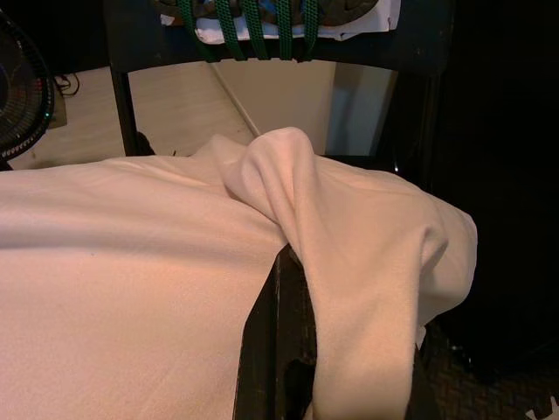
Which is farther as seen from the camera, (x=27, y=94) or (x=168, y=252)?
(x=27, y=94)

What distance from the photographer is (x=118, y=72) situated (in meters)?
0.451

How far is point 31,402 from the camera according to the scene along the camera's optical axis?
83 millimetres

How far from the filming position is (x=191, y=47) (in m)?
0.453

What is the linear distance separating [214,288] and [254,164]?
0.142 ft

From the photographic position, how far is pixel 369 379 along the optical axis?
0.062 metres

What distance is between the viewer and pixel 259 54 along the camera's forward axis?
0.441m

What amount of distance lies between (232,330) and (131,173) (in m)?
0.090

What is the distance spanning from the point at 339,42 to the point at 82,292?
1.405 feet

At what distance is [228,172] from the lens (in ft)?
0.452

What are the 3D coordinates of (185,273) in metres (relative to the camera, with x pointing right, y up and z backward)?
(-0.029, -0.021, -0.108)

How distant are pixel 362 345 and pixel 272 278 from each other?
2.4cm

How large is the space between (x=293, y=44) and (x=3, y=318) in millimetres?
422

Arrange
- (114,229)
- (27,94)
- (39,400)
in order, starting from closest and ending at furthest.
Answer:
(39,400) < (114,229) < (27,94)

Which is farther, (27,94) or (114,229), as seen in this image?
(27,94)

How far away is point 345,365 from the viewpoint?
0.208 feet

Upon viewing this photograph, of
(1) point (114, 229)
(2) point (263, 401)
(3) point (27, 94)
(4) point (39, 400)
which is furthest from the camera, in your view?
(3) point (27, 94)

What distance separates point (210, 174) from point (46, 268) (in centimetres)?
6.9

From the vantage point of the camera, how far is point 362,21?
0.410 metres

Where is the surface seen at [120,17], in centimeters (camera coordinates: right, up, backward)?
(-18.6, 21.9, -40.9)

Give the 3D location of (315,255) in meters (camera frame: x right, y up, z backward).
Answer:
(0.008, -0.011, -0.079)

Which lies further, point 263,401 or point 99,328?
point 99,328

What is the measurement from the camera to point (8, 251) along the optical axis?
11.4 cm
